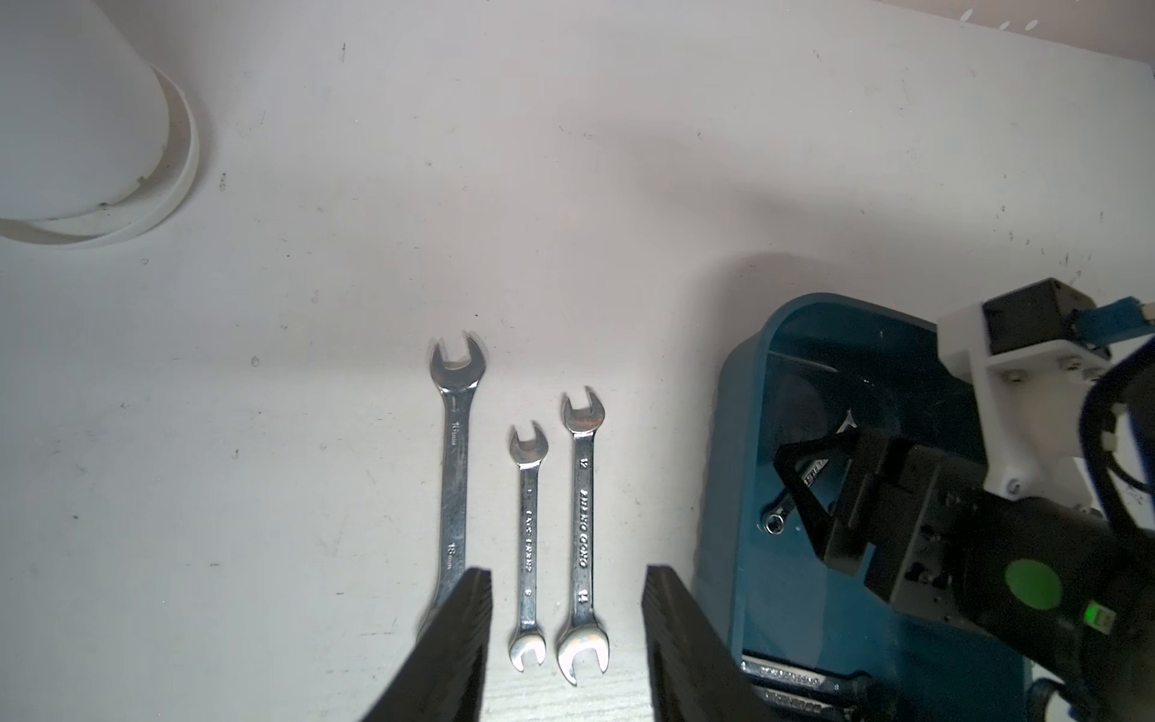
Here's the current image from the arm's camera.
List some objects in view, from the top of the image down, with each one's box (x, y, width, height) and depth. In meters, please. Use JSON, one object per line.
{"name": "silver wrench", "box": [421, 335, 64, 296], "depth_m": 0.247}
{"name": "silver wrench", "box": [557, 387, 52, 298], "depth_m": 0.229}
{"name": "silver wrench", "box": [510, 422, 38, 250], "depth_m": 0.247}

